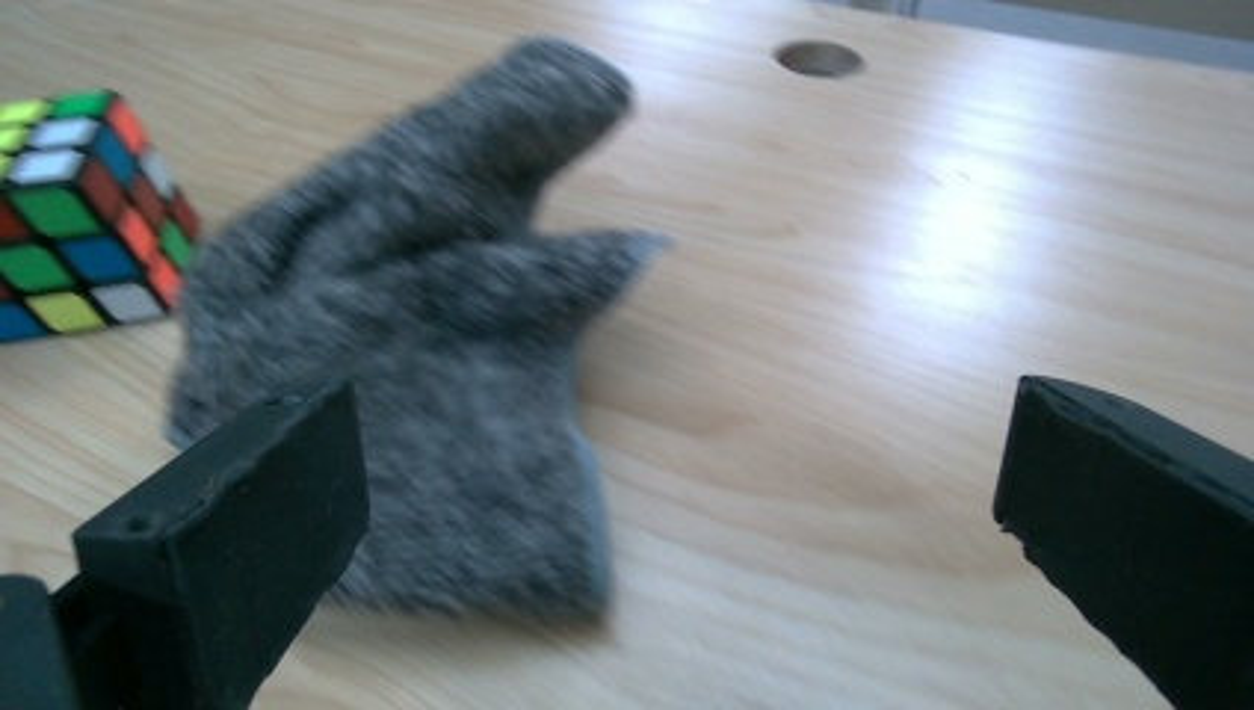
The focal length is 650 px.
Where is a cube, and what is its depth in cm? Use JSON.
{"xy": [81, 208], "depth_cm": 19.1}
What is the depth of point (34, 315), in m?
0.213
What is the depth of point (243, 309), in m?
0.178
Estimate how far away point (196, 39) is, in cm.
39.1
